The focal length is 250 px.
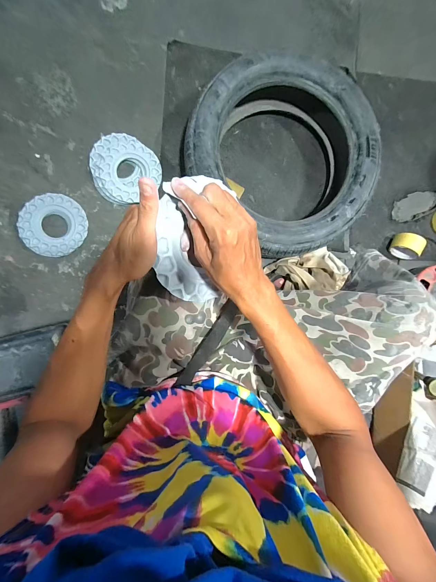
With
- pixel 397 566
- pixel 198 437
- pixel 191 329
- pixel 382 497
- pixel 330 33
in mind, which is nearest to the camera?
pixel 397 566

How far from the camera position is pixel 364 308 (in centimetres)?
37.8

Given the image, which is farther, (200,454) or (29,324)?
(29,324)

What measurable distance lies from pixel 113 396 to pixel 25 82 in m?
0.892

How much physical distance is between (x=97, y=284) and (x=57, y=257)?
55.4cm

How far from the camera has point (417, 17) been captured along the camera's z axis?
84.1 cm

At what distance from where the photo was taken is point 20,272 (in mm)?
724

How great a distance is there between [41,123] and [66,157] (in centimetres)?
11.4

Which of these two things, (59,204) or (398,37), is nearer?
(59,204)

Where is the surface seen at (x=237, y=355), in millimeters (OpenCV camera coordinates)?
(33, 110, 431)

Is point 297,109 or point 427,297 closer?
point 427,297

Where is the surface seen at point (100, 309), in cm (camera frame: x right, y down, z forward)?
(-14.3, 2.2, 30.5)

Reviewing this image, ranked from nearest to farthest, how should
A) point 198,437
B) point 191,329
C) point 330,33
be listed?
point 198,437
point 191,329
point 330,33

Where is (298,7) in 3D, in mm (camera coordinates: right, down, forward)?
(262, -918, 815)

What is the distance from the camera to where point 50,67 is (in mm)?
718

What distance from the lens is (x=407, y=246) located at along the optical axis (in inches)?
31.55

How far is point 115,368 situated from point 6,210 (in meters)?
0.626

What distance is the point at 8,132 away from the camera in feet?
2.312

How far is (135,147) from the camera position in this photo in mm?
715

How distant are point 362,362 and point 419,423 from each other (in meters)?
0.547

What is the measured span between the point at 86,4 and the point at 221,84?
0.515 metres

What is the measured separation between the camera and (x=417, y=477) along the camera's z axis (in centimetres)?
61.4

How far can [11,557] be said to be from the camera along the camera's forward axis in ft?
0.529
